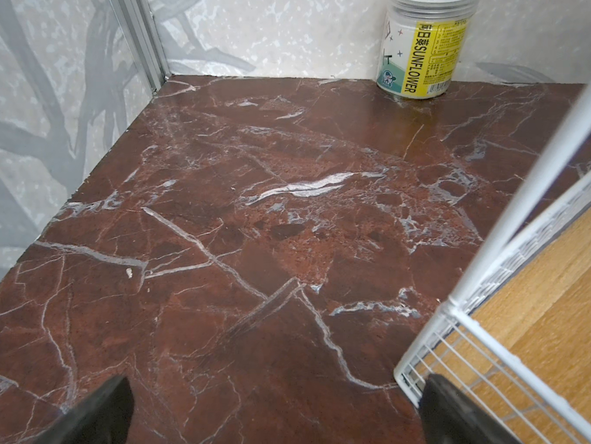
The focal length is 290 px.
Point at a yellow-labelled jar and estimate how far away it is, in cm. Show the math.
Pixel: (432, 7)
Edge pixels: (383, 27), (462, 44)
Apparent size = sqrt((462 - 383)^2 + (44 - 27)^2) = 81 px
Real size: about 8.0 cm
Distance from the camera = focal length * real size / apparent size = 290 * 8.0 / 81 = 28.6 cm
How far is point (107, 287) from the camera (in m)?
0.211
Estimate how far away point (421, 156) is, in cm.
27.2
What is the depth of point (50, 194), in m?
0.311
